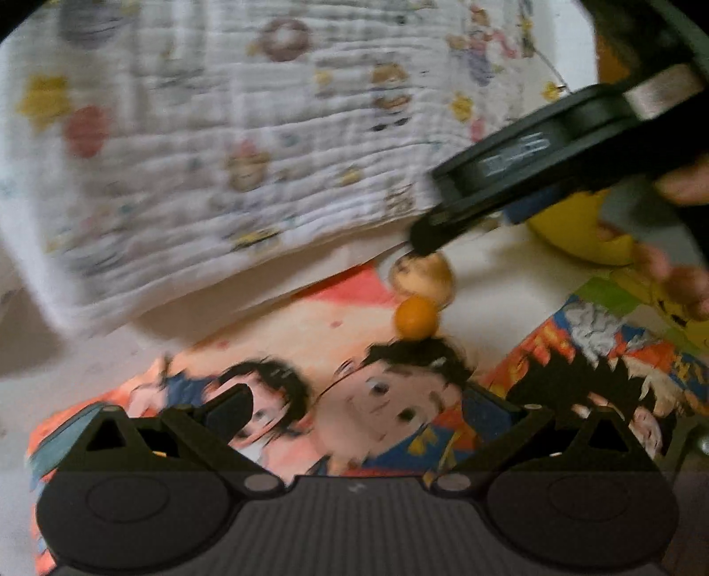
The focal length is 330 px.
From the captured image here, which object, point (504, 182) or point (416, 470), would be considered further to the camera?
point (416, 470)

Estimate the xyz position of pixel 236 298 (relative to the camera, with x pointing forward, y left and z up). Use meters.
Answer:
(0.226, 0.088, 0.006)

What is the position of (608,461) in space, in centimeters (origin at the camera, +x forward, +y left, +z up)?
(5.3, -5.8, -3.6)

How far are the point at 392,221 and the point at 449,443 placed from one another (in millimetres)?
191

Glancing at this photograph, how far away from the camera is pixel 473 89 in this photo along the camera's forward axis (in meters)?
0.24

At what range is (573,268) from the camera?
30.4cm

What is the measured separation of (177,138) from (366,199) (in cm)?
14.5

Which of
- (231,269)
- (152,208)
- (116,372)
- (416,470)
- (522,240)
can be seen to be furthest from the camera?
(522,240)

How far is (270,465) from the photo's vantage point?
0.572 feet

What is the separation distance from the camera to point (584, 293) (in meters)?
0.27

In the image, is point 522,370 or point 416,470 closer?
point 416,470

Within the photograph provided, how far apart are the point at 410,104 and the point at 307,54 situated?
9.3 cm

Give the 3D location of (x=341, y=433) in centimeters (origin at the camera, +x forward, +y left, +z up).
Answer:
(19.0, 1.0, -7.7)

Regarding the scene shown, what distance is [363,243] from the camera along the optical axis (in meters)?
0.28

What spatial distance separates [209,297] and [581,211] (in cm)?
34.1

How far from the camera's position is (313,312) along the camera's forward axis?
0.28 meters

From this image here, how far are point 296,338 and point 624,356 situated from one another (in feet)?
0.89

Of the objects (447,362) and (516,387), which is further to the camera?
(447,362)

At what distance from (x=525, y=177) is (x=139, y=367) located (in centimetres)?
28.6

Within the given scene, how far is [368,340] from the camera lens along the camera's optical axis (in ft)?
0.84

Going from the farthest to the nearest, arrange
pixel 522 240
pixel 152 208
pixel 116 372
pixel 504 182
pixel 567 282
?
pixel 522 240 > pixel 567 282 > pixel 116 372 > pixel 152 208 > pixel 504 182

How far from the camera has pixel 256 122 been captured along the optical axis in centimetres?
17.0

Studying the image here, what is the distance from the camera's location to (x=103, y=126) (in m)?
0.10
